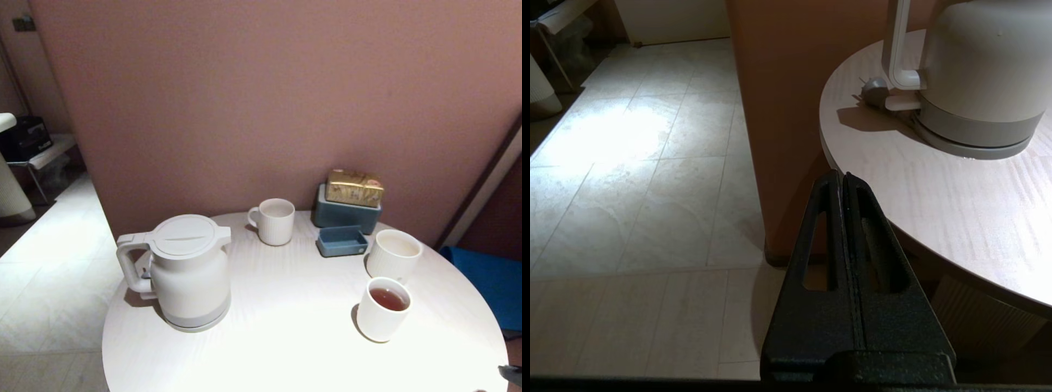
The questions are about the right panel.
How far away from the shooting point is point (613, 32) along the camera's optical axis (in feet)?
8.965

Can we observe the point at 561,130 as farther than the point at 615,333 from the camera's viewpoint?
Yes

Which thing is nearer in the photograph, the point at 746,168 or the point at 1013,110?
the point at 1013,110

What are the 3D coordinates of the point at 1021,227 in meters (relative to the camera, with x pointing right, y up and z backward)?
(0.217, -0.030, -0.321)

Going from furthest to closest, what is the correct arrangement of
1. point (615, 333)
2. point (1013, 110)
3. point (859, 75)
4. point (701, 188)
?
point (701, 188), point (615, 333), point (859, 75), point (1013, 110)

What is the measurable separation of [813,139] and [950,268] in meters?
0.622

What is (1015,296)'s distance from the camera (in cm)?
27.7

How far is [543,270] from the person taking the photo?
1.318 meters

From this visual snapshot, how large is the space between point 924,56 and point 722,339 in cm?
97.7

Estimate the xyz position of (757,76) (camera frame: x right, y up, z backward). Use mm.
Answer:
(-72, 255, -766)

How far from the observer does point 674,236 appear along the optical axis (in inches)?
54.24

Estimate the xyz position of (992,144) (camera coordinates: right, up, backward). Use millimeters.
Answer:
(220, 56, -376)

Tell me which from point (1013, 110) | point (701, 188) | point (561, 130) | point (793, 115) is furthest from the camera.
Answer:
point (561, 130)

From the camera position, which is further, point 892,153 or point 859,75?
point 859,75

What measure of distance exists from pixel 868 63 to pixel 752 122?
0.353m

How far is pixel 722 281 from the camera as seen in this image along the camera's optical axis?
1.219 meters

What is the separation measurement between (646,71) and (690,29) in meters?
0.559

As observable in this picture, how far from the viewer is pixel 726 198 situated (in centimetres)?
150.4

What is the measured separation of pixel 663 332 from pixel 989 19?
44.92 inches

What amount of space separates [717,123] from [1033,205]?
1744mm

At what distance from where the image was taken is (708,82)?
2256 mm

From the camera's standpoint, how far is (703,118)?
1960mm

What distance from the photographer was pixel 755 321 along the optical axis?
1.108 m
